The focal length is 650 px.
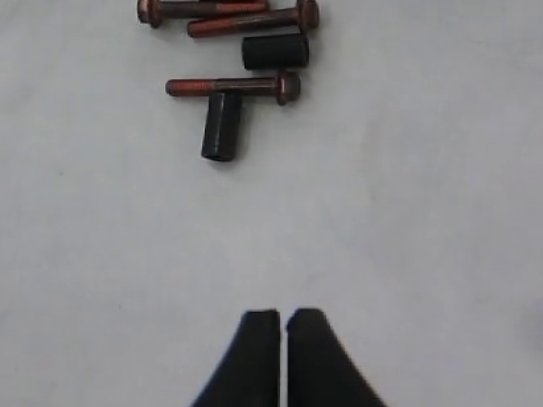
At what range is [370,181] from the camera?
32.3 cm

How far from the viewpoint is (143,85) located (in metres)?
0.357

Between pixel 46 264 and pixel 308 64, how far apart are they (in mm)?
175

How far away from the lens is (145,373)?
1.093 ft

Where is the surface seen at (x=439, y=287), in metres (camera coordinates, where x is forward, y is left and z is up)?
(0.309, -0.079, -0.039)

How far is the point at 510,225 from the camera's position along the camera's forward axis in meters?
0.305

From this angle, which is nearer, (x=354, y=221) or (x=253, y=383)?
(x=253, y=383)

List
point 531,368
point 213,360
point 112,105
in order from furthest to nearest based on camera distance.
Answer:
1. point 112,105
2. point 213,360
3. point 531,368

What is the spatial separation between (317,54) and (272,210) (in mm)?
85

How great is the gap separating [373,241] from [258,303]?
0.064 metres

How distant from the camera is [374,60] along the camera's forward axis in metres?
0.331

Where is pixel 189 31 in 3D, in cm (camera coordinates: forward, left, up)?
(34.9, 4.4, 9.3)

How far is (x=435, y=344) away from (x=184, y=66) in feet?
0.630

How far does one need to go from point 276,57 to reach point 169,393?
175 millimetres

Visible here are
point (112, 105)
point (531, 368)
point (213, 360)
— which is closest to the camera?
point (531, 368)

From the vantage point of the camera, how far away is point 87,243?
1.149 feet

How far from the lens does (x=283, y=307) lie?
32.3 cm

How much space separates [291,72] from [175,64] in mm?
65

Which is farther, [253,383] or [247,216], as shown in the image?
[247,216]

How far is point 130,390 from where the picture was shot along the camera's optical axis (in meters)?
0.334

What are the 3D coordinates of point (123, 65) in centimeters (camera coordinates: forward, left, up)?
(36.1, 8.2, 7.7)

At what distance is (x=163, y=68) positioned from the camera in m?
0.356
